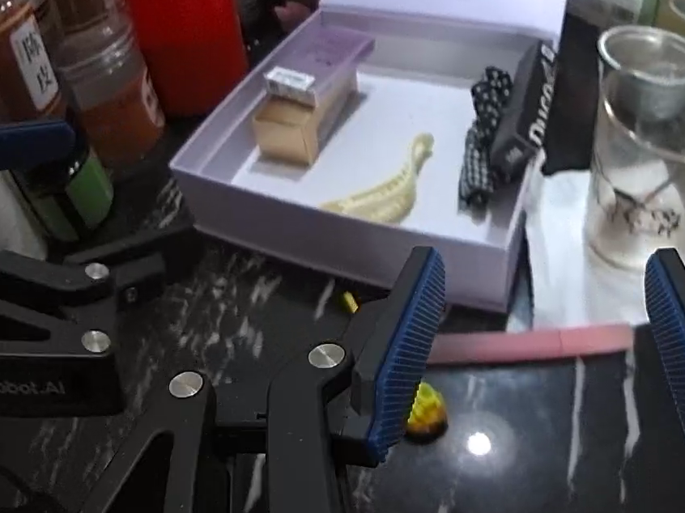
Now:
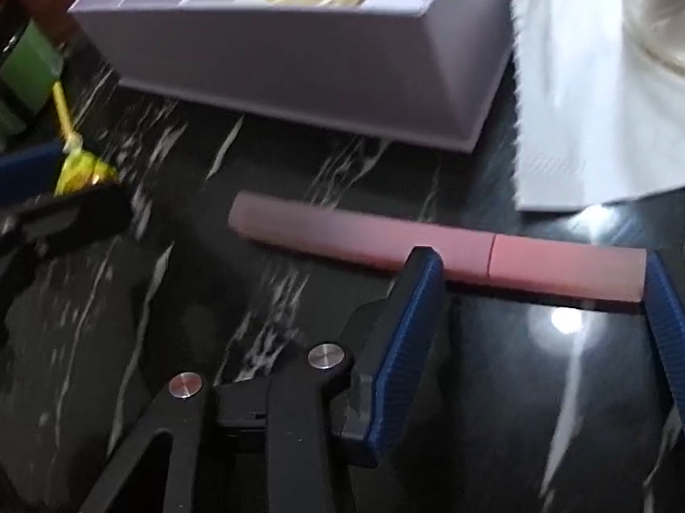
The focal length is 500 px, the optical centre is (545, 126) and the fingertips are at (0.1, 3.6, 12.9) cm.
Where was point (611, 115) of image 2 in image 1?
[581, 291]
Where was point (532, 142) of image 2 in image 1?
[541, 308]
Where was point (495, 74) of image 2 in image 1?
[514, 268]
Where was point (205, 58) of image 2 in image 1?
[292, 236]
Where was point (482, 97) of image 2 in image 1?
[509, 282]
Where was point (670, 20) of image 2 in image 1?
[613, 239]
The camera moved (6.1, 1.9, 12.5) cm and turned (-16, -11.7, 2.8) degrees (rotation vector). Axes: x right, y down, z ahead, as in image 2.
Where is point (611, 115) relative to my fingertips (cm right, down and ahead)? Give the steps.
Same point in image 1: (581, 291)
Lens distortion: small
With the camera's turn undone = (581, 291) rotated by (16, 11.7, -2.8) degrees = (687, 144)
Parallax in x = 687 − 611 = 76 px
Pixels from centre = 687 − 545 = 142 px
Depth = (focal length × move right − pixels from centre × move ahead) / parallax = (500 × 6.1 − 142 × 12.5) / 76 = (3050 − 1775) / 76 = 1275 / 76 = 16.8 cm
Right of the camera = (x − centre x) × depth / focal length = (611 − 545) × 16.8 / 500 = 2.2 cm
Down from the camera = (y − centre y) × depth / focal length = (115 − 126) × 16.8 / 500 = -0.4 cm
Offset = (right, down, depth) − fingertips = (2.2, -0.4, 16.8) − (0.1, 3.6, 12.9) = (2.1, -4.0, 3.9) cm
If I closed now, would that point be between the fingertips? no
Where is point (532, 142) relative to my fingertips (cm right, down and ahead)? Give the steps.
Same point in image 1: (541, 308)
Lens distortion: small
With the camera's turn undone = (541, 308) rotated by (16, 11.7, -2.8) degrees = (647, 160)
Parallax in x = 647 − 532 = 115 px
Pixels from centre = 647 − 545 = 102 px
Depth = (focal length × move right − pixels from centre × move ahead) / parallax = (500 × 6.1 − 102 × 12.5) / 115 = (3050 − 1275) / 115 = 1775 / 115 = 15.4 cm
Right of the camera = (x − centre x) × depth / focal length = (532 − 545) × 15.4 / 500 = -0.4 cm
Down from the camera = (y − centre y) × depth / focal length = (142 − 126) × 15.4 / 500 = 0.5 cm
Offset = (right, down, depth) − fingertips = (-0.4, 0.5, 15.4) − (0.1, 3.6, 12.9) = (-0.5, -3.1, 2.5) cm
If I closed now, would that point be between the fingertips? no
